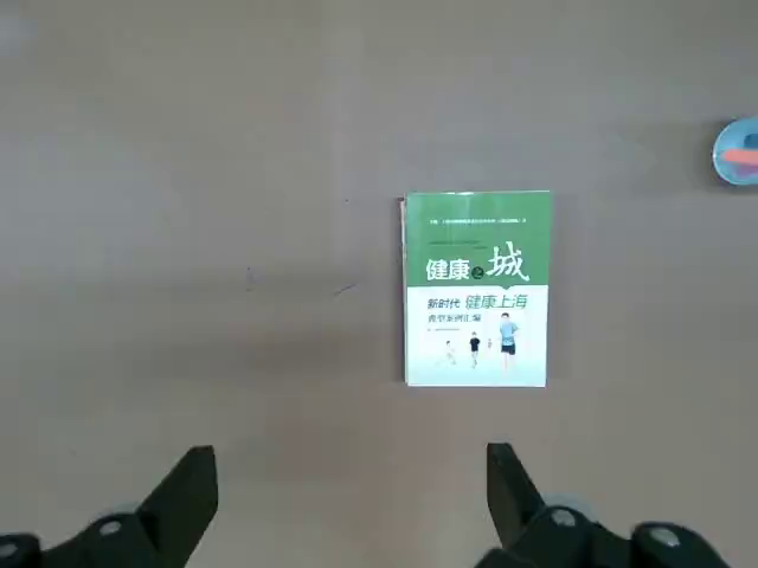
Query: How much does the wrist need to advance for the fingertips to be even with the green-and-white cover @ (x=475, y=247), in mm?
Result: Approx. 406 mm.
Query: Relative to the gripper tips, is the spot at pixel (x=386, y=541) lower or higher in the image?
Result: Lower.
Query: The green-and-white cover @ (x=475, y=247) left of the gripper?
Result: No.
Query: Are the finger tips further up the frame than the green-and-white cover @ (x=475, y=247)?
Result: No.
